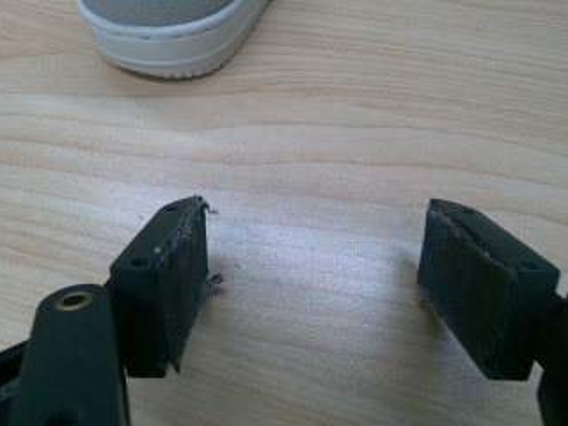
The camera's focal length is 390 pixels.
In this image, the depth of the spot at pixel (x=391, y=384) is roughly 10 centimeters.
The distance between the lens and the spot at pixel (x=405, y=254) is 11 centimeters.
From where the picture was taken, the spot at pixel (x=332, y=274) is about 11 centimeters away.
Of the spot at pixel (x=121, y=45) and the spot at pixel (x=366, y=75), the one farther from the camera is the spot at pixel (x=366, y=75).
